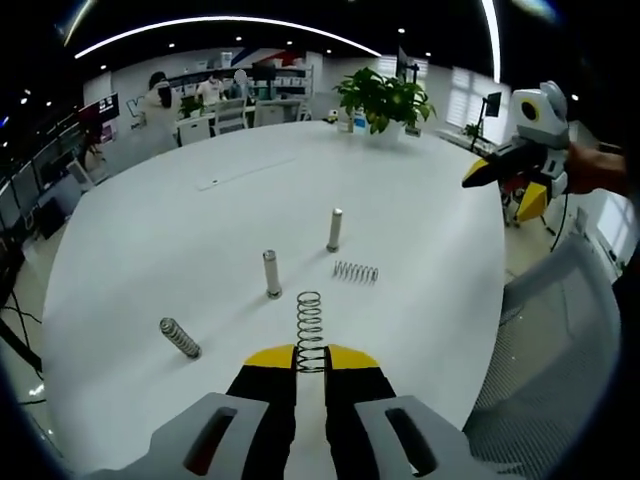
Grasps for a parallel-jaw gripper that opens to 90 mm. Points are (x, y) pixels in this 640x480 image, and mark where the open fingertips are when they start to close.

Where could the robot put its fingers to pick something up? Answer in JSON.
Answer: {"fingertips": [[248, 279], [296, 273]]}

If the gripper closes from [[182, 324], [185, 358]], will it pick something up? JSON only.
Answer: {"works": true}

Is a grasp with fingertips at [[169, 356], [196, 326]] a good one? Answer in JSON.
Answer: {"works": true}

